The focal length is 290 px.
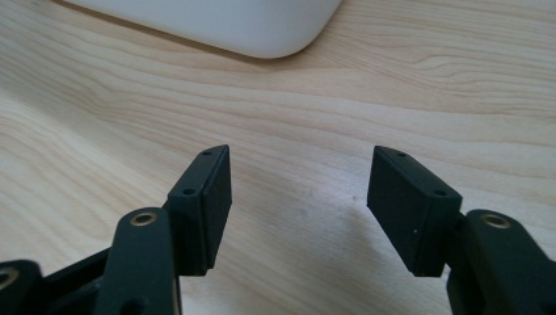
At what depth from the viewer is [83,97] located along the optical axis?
0.552 feet

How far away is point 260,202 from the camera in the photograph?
0.127 meters

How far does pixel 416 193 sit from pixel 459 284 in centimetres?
2.2

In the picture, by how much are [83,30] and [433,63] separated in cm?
22.9

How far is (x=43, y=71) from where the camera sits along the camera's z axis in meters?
0.182

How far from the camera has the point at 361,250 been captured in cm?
11.4

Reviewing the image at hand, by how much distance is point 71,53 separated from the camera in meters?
0.189

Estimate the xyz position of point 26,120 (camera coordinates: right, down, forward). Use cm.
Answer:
(-14.5, -2.2, 16.4)

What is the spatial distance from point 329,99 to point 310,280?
0.089m

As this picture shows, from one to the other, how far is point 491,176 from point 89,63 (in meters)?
0.232

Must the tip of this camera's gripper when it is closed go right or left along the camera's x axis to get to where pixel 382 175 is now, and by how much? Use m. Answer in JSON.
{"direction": "right", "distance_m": 0.025}

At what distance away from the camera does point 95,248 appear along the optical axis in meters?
0.124

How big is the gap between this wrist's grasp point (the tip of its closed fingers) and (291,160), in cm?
2.4

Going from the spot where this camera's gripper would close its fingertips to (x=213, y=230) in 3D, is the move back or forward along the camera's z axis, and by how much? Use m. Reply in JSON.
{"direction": "back", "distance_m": 0.035}

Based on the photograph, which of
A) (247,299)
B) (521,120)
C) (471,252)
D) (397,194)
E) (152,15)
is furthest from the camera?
(152,15)

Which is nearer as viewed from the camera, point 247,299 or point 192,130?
point 247,299

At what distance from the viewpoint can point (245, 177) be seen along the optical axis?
0.133 metres

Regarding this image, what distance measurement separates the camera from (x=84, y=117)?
6.33 inches

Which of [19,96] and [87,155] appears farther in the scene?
[19,96]

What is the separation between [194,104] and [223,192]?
0.273ft

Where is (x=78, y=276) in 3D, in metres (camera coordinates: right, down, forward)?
(-0.043, 0.026, 0.061)

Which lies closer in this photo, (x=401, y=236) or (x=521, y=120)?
(x=401, y=236)

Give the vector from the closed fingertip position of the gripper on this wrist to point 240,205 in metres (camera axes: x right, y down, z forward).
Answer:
(-0.025, 0.015, 0.015)

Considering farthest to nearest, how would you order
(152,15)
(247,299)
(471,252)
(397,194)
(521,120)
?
(152,15), (521,120), (247,299), (397,194), (471,252)

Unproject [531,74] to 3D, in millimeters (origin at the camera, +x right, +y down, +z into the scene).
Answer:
(131, -43, 146)

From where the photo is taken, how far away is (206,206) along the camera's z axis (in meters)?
0.072

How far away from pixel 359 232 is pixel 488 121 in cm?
8.5
